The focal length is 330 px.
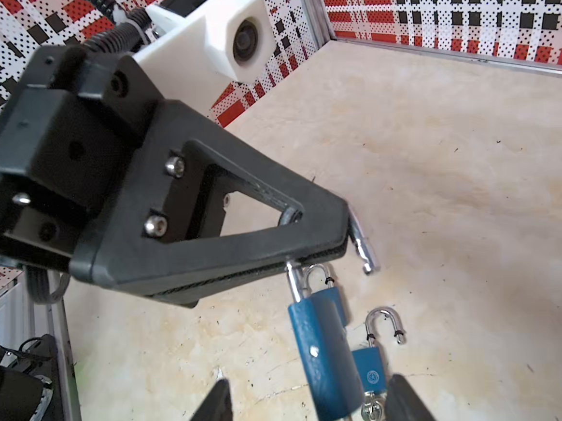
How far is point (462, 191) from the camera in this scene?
36.2 centimetres

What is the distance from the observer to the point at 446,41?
0.569m

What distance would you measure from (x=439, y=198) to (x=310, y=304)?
0.326 meters

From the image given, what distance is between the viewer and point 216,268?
10.7 centimetres

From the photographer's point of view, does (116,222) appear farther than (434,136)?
No

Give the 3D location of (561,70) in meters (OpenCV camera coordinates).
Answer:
(0.390, -0.183, 0.424)

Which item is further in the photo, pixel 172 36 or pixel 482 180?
pixel 482 180

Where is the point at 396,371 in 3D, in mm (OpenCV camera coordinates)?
(104, 134, 280)

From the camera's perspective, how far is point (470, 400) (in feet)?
0.806

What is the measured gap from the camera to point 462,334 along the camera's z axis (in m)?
0.275

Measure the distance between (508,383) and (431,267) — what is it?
0.367 ft

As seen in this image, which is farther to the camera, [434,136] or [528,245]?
[434,136]

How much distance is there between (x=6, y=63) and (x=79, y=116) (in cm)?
58.4

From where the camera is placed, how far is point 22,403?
388 mm

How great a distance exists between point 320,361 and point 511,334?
0.254 metres

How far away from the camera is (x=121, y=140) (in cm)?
12.0

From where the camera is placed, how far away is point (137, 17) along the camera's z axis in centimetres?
16.2

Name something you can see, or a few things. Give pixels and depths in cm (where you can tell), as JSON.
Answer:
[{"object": "padlock", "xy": [325, 362], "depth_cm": 9.3}, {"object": "silver shackle", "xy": [362, 252]}]
